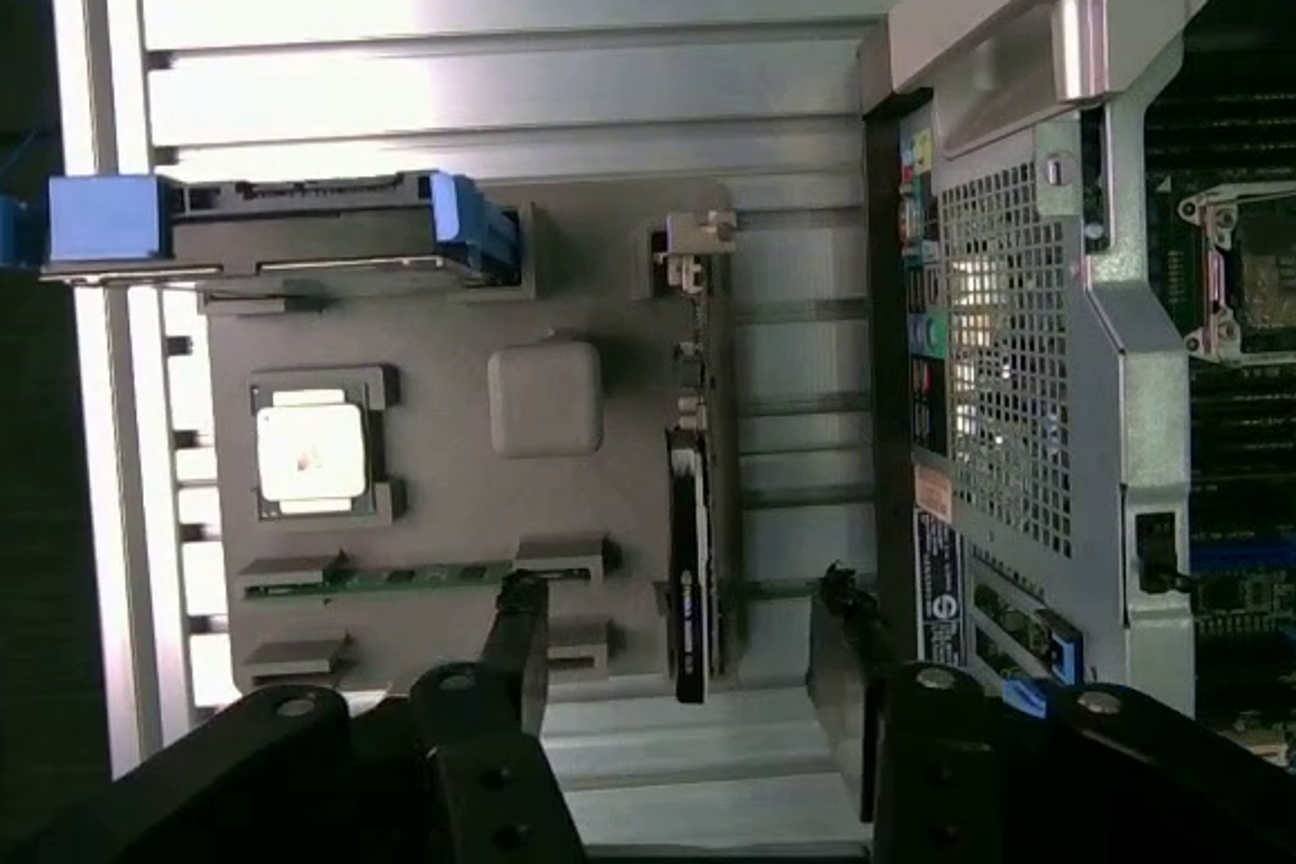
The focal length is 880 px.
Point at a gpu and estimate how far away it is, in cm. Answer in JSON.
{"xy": [692, 540], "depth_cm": 29.7}
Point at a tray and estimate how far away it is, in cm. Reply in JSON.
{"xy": [600, 305], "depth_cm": 36.8}
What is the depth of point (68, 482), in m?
1.199
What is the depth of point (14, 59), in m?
1.189
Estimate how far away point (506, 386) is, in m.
0.229
